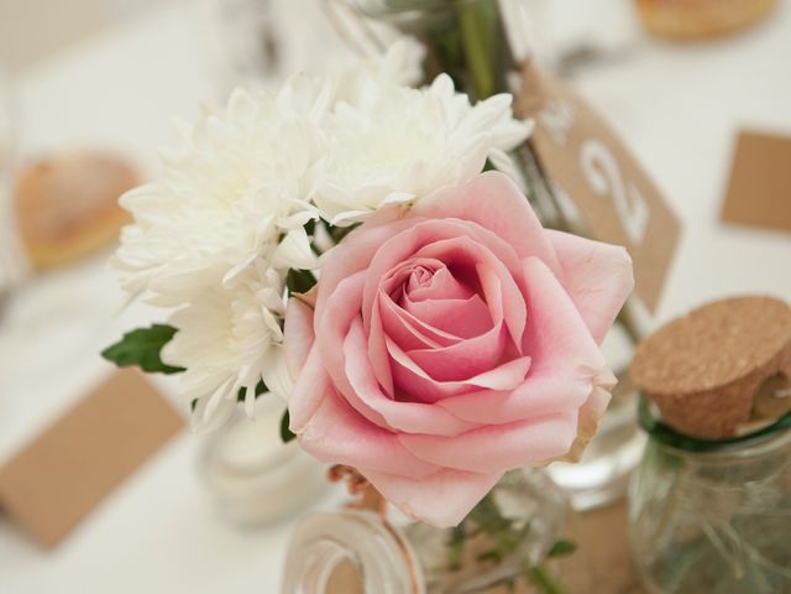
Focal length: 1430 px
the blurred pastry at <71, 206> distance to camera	82.4 cm.
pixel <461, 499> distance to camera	33.9 cm.
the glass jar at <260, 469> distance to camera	56.1 cm.
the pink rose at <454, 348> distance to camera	34.1 cm.
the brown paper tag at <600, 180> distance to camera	48.3 cm.
